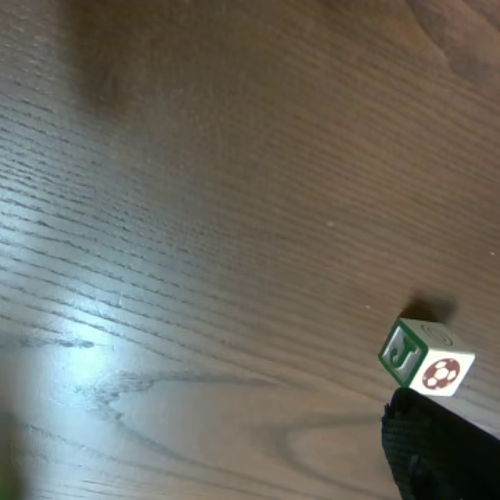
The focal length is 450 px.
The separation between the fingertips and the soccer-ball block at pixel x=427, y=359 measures 18 cm.
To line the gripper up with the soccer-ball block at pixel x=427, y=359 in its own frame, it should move 12 cm to the right and 8 cm down.
